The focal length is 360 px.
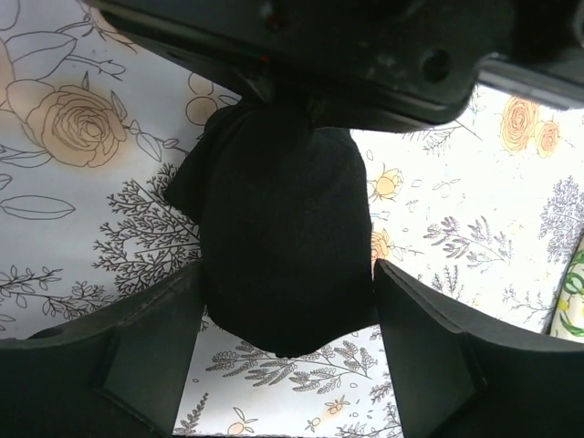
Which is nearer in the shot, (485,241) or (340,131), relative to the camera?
(340,131)

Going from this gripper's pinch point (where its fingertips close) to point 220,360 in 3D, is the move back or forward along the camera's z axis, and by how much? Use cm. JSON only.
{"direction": "forward", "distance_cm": 2.0}

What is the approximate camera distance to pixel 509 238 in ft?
0.861

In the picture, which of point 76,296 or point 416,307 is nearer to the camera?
point 416,307

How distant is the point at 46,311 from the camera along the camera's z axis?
12.9cm

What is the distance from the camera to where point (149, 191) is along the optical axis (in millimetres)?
136

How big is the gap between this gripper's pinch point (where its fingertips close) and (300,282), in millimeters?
23

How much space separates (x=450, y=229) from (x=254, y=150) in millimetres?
163

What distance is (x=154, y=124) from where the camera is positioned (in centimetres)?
13.1

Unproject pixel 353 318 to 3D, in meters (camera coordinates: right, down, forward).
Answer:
(0.024, 0.037, 0.141)

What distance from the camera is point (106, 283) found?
0.447 feet

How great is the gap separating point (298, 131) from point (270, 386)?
0.451 feet

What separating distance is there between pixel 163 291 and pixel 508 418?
8.8 cm

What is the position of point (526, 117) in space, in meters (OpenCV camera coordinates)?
(0.157, -0.071, 0.238)

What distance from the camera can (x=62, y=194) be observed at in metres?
0.123

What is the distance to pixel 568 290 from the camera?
0.312m

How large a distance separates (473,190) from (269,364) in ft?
0.540

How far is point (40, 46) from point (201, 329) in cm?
12.0

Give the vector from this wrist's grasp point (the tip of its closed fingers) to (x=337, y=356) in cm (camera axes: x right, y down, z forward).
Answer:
(2.7, 5.7, 5.6)

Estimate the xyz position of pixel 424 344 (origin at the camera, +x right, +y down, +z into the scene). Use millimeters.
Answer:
(35, 32, 93)

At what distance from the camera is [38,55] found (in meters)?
0.111

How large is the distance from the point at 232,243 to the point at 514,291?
260 millimetres

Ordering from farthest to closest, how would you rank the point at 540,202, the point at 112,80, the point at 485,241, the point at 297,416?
the point at 540,202
the point at 485,241
the point at 297,416
the point at 112,80

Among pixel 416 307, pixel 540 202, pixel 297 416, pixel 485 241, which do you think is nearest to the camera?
pixel 416 307

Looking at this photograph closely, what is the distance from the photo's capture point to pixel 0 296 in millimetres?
121

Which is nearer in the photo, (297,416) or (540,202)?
(297,416)

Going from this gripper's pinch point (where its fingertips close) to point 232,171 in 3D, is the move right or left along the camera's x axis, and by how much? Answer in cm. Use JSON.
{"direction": "left", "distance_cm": 1.8}
